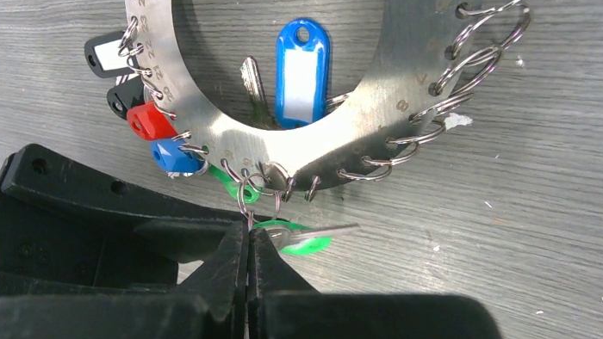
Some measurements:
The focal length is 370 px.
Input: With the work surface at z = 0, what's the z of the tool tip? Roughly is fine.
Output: about 5 centimeters
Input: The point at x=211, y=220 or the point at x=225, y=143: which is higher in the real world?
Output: the point at x=211, y=220
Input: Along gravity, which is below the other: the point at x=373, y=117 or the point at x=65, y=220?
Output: the point at x=373, y=117
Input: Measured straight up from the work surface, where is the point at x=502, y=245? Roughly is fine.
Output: about 0 centimeters
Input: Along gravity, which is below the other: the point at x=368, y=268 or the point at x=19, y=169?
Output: the point at x=368, y=268
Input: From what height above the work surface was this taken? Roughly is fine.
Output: about 14 centimeters
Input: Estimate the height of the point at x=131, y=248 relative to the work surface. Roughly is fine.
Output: about 6 centimeters
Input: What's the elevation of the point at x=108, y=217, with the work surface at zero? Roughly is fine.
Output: about 7 centimeters
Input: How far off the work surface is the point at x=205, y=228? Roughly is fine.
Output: about 5 centimeters
